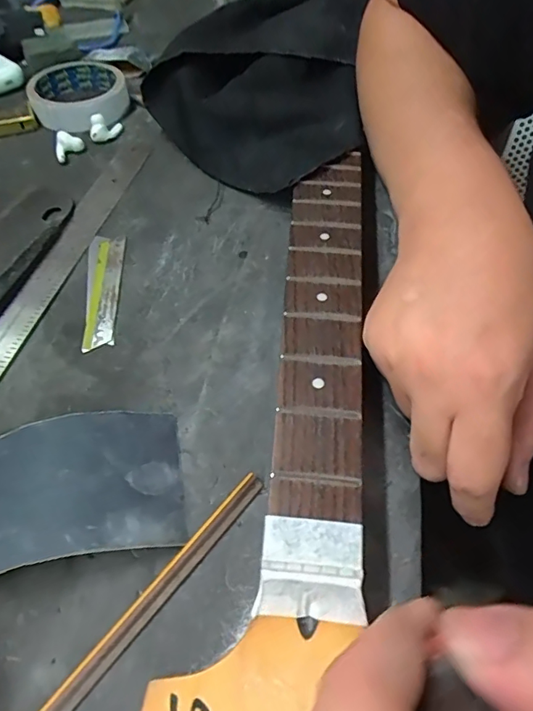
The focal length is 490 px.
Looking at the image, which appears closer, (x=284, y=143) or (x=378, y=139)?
(x=378, y=139)

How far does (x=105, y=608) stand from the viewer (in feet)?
0.690

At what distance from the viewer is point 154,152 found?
42.0 centimetres

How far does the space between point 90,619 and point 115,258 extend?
0.747 ft

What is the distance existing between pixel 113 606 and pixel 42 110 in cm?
43.6

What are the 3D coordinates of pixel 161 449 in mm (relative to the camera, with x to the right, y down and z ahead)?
(-54, 48, 250)

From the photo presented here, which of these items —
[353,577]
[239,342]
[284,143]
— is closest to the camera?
[353,577]

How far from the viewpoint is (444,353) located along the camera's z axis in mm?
220

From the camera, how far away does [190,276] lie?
1.092ft

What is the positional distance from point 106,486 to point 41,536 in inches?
1.30

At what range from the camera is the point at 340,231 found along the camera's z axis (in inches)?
12.53

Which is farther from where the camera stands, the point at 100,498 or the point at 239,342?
the point at 239,342

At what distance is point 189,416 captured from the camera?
0.877ft

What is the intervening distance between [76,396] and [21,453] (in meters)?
0.047

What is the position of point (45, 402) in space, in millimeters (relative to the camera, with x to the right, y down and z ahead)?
(-124, 26, 272)

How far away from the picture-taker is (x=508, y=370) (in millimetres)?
210

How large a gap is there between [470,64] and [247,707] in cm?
38.4

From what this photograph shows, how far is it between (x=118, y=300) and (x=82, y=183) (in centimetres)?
13.8

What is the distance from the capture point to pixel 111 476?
23.0cm

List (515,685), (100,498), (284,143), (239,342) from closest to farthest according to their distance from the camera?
1. (515,685)
2. (100,498)
3. (239,342)
4. (284,143)

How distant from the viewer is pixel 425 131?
0.995 feet

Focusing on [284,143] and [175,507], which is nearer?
[175,507]

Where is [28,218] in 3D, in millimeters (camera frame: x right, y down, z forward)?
(-181, -104, 370)
